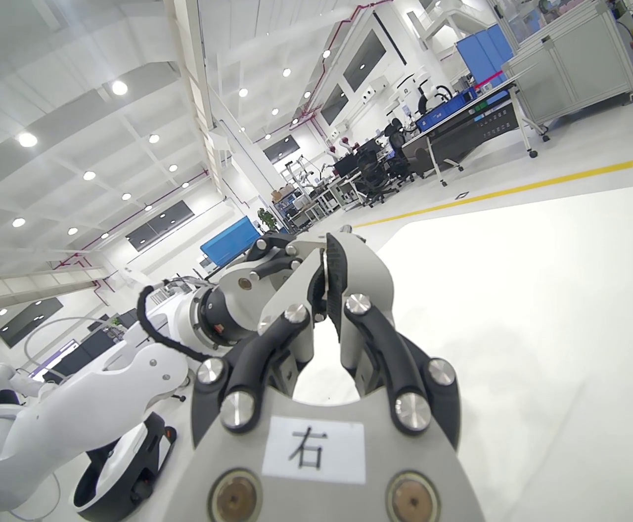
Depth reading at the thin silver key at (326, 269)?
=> 0.12 m.
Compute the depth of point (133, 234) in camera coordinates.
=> 5.83 m.
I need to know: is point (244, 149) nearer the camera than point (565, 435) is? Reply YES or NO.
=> NO.
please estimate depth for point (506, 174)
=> 2.17 m.
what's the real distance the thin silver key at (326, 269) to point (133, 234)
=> 7.56 m.
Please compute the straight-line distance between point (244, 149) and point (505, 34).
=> 4.81 m.
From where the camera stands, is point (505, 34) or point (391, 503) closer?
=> Point (391, 503).
